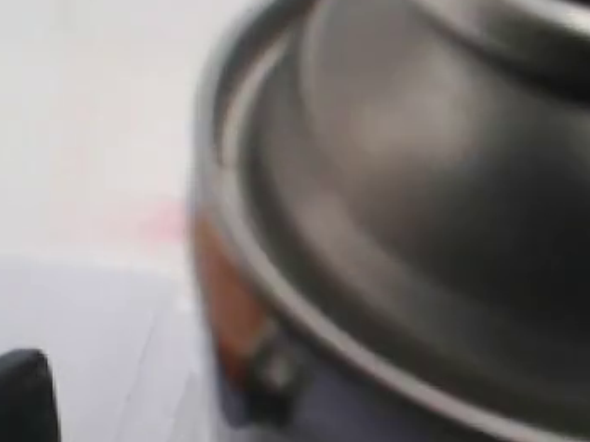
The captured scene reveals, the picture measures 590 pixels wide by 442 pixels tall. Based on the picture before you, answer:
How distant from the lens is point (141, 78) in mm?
270

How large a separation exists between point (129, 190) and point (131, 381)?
62mm

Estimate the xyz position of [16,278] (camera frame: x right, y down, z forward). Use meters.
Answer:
(-0.067, 0.014, 0.211)

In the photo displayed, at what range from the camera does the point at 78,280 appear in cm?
21.2

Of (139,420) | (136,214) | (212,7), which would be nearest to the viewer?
(139,420)

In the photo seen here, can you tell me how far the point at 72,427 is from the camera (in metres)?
0.184

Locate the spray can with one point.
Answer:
[512, 356]

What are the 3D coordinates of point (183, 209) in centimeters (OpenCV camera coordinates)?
(-3.0, -0.3, 22.9)

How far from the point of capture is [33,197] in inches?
9.10

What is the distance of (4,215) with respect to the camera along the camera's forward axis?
226mm

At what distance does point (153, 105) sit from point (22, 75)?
0.137 ft

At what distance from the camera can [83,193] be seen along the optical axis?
233mm

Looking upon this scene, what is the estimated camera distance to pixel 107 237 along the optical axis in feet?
0.729

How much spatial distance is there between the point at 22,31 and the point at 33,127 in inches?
1.97

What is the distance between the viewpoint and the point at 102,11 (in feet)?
0.970

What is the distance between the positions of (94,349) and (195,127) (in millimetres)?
78

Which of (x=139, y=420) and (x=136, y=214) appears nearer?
(x=139, y=420)
